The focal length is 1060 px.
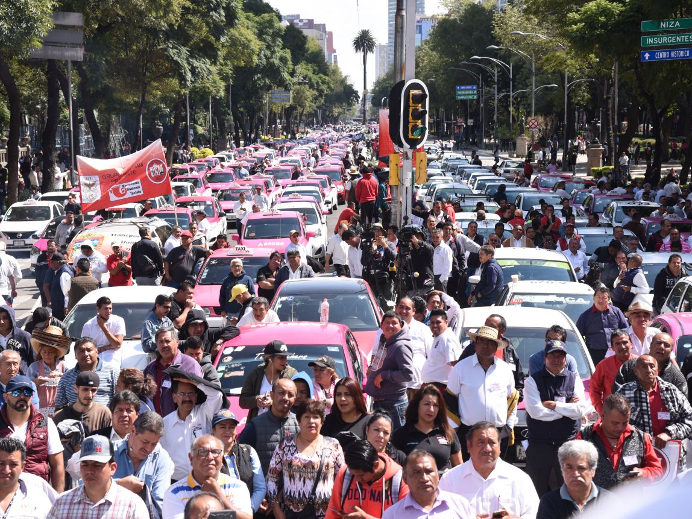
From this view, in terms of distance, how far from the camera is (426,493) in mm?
5397

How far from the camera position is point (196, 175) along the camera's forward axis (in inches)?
1577

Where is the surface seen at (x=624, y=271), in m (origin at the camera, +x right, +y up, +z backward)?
(3.78, -0.16, -14.42)

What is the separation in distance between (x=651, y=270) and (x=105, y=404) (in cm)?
926

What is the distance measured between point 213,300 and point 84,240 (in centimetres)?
561

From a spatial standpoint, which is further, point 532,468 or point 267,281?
point 267,281

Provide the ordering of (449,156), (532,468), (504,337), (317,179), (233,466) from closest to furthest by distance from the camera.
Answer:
1. (233,466)
2. (532,468)
3. (504,337)
4. (317,179)
5. (449,156)

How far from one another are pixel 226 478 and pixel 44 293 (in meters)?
11.0

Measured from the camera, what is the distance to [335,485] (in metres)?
5.97

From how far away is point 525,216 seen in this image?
26557mm

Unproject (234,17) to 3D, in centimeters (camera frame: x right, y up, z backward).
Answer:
(-553, 1202, -5269)

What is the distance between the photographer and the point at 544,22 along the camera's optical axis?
55.4 metres

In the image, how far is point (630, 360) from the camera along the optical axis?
8192 mm

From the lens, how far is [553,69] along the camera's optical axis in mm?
55375

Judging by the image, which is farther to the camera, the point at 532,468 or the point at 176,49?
the point at 176,49

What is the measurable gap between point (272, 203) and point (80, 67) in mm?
14428

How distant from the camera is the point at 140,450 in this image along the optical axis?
21.3ft

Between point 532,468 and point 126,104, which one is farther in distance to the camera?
point 126,104

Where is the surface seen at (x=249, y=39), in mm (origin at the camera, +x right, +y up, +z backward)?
(-6364, 14471, -69715)

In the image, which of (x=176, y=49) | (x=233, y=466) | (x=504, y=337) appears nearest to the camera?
(x=233, y=466)

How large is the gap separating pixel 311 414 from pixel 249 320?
499 centimetres

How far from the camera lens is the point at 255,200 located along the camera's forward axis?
1193 inches

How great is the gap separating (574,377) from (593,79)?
171 ft
